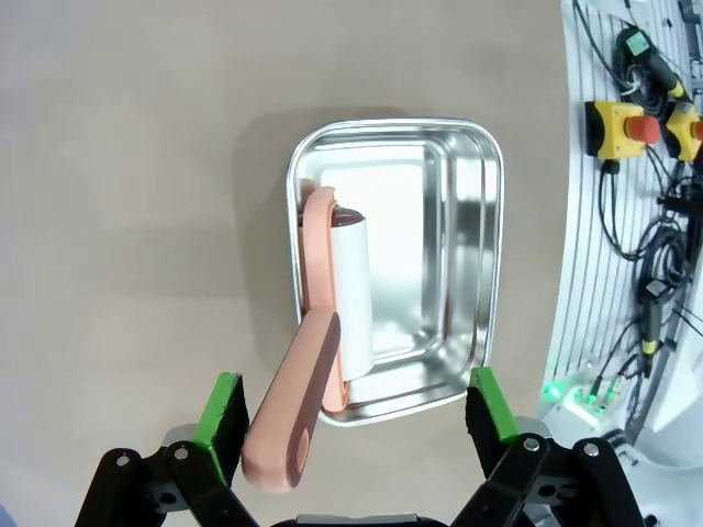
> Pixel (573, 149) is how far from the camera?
Roughly 47.4 cm.
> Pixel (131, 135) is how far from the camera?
Roughly 21.0 cm.
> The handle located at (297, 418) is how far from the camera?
Roughly 13.5 cm.
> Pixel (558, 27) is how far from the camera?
Roughly 26.1 cm.
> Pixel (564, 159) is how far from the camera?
Roughly 29.9 cm.
